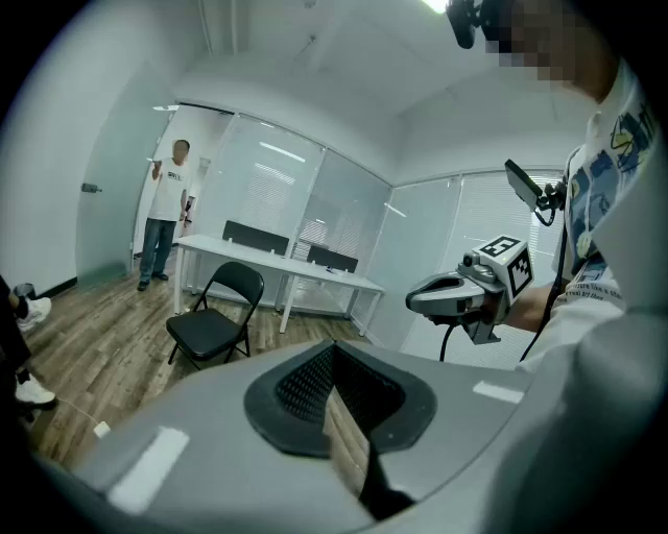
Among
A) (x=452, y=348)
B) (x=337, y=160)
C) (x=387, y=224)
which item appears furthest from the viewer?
(x=387, y=224)

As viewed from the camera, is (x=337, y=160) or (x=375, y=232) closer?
(x=337, y=160)

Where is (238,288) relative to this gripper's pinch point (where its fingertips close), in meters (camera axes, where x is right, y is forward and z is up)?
(-0.623, 0.823, -0.086)

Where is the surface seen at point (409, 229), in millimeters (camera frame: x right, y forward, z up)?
(1019, 1922, 493)

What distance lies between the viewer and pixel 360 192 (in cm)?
220.0

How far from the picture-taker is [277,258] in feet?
5.873

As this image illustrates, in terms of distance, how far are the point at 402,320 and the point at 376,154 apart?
246.5 cm

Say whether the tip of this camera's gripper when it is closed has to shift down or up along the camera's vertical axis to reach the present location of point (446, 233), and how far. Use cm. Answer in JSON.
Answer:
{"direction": "up", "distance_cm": 41.6}

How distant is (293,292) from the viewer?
62.27 inches

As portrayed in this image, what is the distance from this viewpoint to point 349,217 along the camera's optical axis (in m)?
2.233

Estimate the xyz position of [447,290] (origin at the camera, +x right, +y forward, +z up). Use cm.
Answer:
(15.8, 18.7, -3.2)

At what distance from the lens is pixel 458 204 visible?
131.6cm

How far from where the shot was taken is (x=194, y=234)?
150.8cm

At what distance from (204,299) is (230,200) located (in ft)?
4.119

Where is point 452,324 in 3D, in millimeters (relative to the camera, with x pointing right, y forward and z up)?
(182, 197, -88)

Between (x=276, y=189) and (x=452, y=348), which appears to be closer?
(x=452, y=348)

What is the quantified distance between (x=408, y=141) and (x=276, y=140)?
223.4 cm

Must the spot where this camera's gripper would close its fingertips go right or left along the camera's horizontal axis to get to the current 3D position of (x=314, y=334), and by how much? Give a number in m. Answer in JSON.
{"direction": "left", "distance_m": 0.229}

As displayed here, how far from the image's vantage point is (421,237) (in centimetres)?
173.2

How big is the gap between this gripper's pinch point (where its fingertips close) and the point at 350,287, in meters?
1.752

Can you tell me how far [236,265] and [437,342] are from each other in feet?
6.080

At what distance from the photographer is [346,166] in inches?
79.42

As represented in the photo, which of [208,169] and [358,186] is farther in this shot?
[358,186]

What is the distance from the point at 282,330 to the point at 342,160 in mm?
2369

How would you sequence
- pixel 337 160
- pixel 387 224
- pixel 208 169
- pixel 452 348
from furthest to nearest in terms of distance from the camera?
pixel 387 224 > pixel 337 160 > pixel 208 169 > pixel 452 348

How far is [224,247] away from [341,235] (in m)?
1.517

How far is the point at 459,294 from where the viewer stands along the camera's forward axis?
172 millimetres
